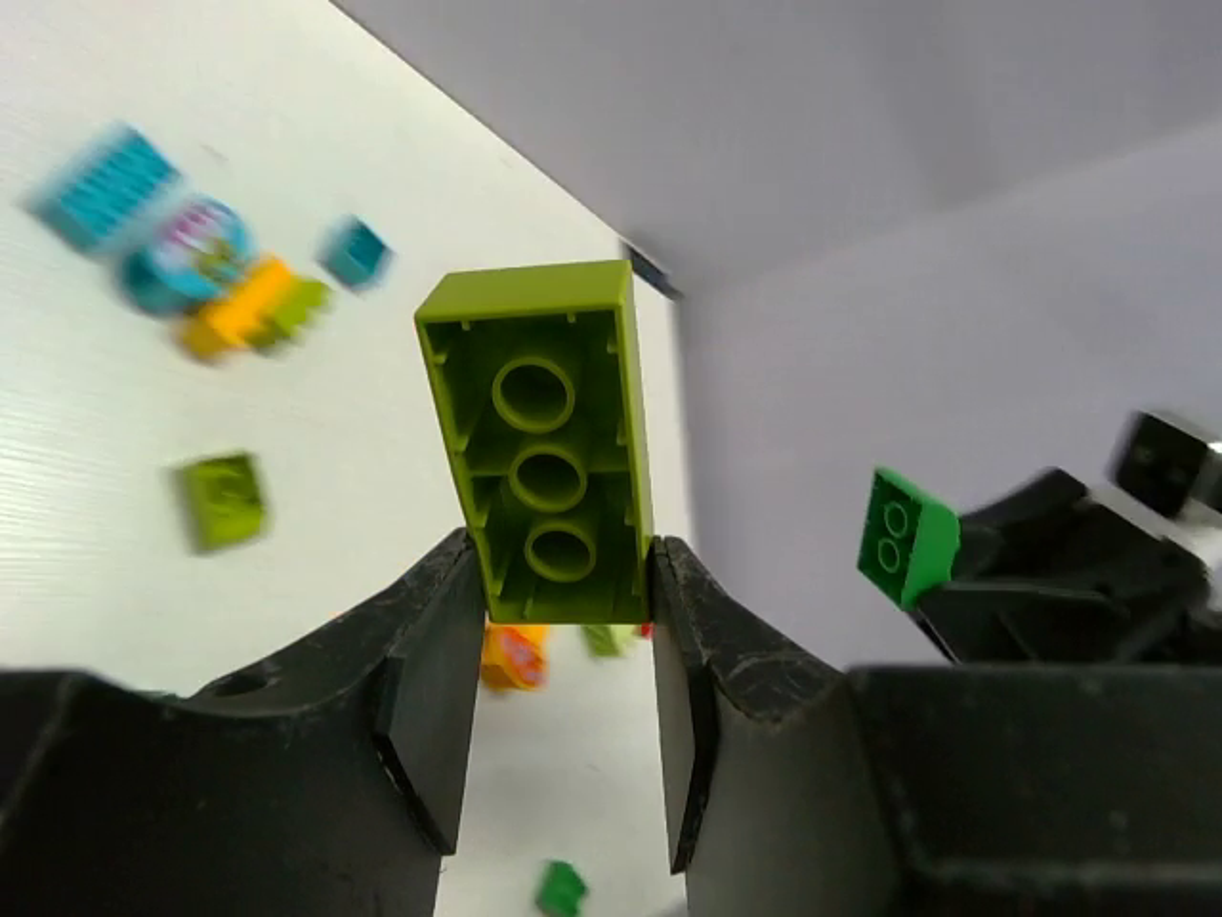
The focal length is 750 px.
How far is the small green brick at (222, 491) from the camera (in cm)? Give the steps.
Actual span ≈ 4.5 cm
Edge pixels: (214, 459), (235, 543)
Span in the image = √((235 − 214)² + (543 − 459)²) = 87 px
Distance from the camera = focal length × actual span / span in the image = 750 × 4.5 / 87 = 38.8 cm
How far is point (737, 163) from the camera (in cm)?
75.3
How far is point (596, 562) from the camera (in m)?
0.139
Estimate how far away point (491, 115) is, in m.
0.645
